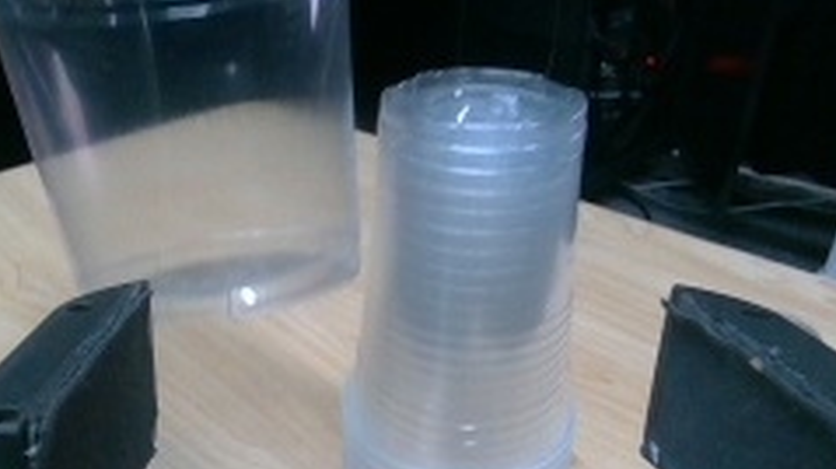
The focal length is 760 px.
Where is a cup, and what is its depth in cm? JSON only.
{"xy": [176, 68], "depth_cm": 12.2}
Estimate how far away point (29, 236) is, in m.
0.539
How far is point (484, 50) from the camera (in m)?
1.596
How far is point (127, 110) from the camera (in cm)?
12.4
